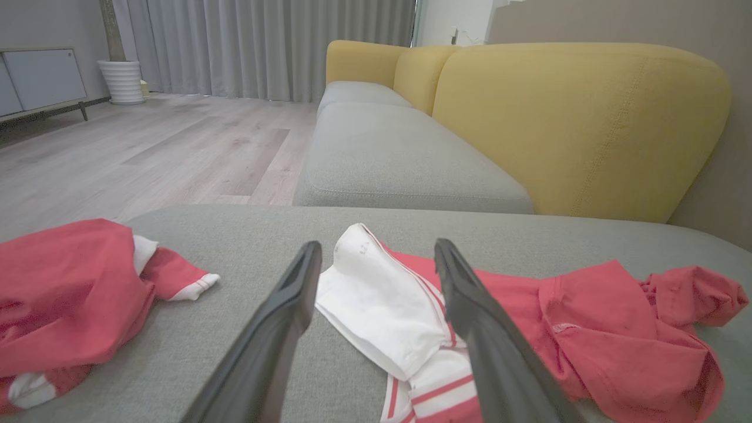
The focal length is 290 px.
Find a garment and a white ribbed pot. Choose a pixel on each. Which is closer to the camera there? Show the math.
Garment: pixel (87, 271), depth ~ 20.0 cm
White ribbed pot: pixel (121, 72), depth ~ 246.2 cm
Depths: 20.0 < 246.2
Closer: garment
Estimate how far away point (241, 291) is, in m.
0.272
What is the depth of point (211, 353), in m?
0.215
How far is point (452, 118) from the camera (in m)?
1.292
